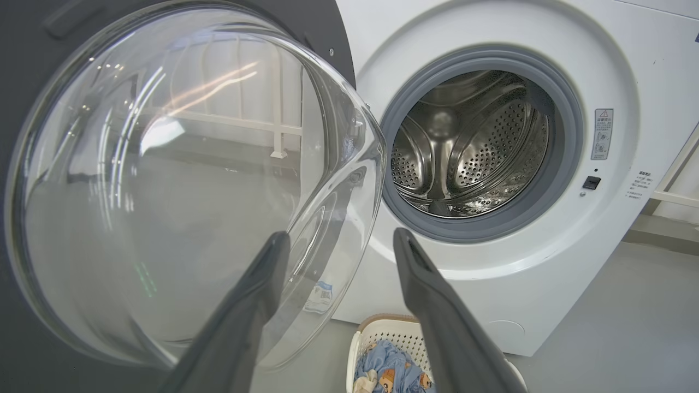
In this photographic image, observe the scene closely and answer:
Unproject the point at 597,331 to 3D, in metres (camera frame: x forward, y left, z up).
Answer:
(0.698, -0.672, -0.384)

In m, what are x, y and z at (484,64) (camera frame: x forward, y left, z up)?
(0.364, -0.183, 0.167)

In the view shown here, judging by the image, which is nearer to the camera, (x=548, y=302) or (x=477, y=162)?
(x=548, y=302)

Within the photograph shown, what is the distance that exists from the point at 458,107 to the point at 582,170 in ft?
1.097

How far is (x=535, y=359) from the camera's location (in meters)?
0.612

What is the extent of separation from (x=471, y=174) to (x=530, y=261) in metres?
0.310

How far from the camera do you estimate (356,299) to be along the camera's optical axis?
0.588 meters

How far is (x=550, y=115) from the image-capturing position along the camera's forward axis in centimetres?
39.5

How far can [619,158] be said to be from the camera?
1.280 feet

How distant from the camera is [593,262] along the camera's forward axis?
0.461 m

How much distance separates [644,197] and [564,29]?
290mm

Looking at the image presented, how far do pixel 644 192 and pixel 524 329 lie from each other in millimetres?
343

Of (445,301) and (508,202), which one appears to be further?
(508,202)

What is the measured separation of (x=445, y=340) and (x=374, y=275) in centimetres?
49.7

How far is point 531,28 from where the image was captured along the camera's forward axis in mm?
336

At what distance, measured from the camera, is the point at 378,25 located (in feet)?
1.135

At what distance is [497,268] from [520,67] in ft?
1.155

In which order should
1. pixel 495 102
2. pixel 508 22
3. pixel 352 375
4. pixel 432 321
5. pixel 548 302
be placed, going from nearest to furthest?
1. pixel 432 321
2. pixel 508 22
3. pixel 352 375
4. pixel 548 302
5. pixel 495 102

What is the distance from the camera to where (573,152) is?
0.398m

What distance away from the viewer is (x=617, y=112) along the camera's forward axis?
0.364 metres

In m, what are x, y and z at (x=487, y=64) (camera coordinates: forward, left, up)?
(0.365, -0.189, 0.167)

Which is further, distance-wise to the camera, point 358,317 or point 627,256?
point 627,256

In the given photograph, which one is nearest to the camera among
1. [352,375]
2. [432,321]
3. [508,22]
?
[432,321]
